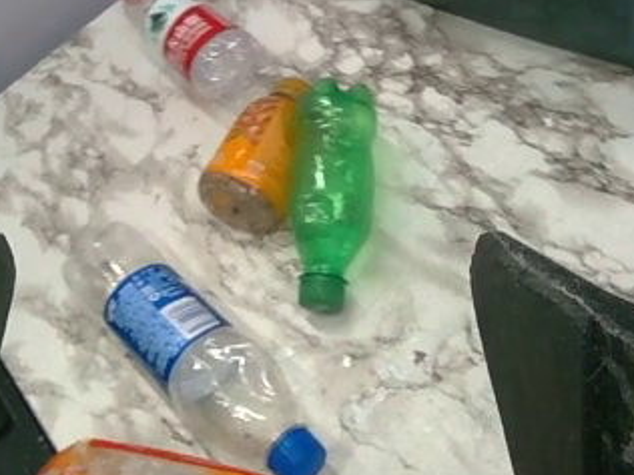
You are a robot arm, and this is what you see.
- How far is the point at x=279, y=95 from me, looking through this camera?
1. 110.3 cm
2. 58.0 cm
3. 16.0 cm
4. 30.5 cm
- 2. 58.0 cm
- How far off is the point at x=271, y=211 from whoever took this picture?
1. 190.0 cm
2. 102.3 cm
3. 55.1 cm
4. 29.7 cm
- 3. 55.1 cm
- the point at x=245, y=139 vs the point at x=205, y=403, which is further away
1. the point at x=245, y=139
2. the point at x=205, y=403
- 1. the point at x=245, y=139
- Which of the two, the point at x=612, y=209 or the point at x=315, y=55, is further from the camera?
1. the point at x=612, y=209
2. the point at x=315, y=55
- 2. the point at x=315, y=55
- At what distance from the camera does the point at x=416, y=143 appear?
1. 28.2 cm
2. 58.3 cm
- 2. 58.3 cm
